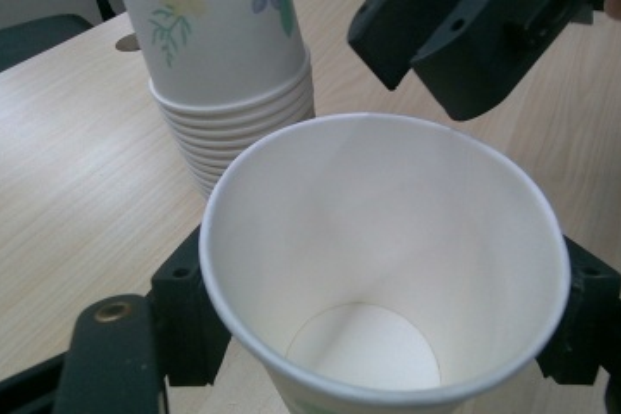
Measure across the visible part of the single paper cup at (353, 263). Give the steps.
True span ≈ 6.3 cm
Endpoints: (200, 263), (568, 263)
Span in pixels = 568 - 200 = 368 px
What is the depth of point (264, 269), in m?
0.09
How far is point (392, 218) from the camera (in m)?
0.10
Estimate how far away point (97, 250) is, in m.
0.23
